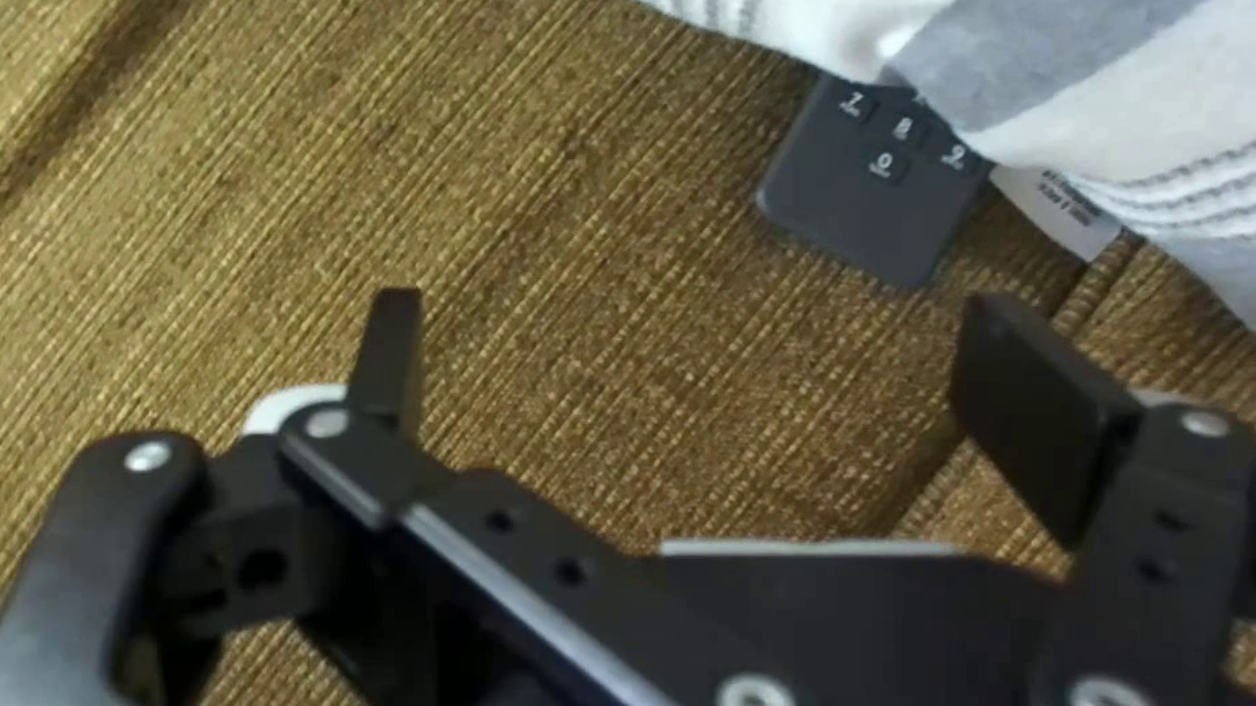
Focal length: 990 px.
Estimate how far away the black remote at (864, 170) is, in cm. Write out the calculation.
Actual span ≈ 4.4 cm
Opposite edges: (791, 128), (959, 225)
Apparent span = √((959 - 791)² + (225 - 128)²) = 194 px
Distance from the camera = focal length × actual span / apparent span = 990 × 4.4 / 194 = 22.5 cm
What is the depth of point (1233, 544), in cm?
8.9
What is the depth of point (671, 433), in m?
0.251
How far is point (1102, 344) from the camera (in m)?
0.237
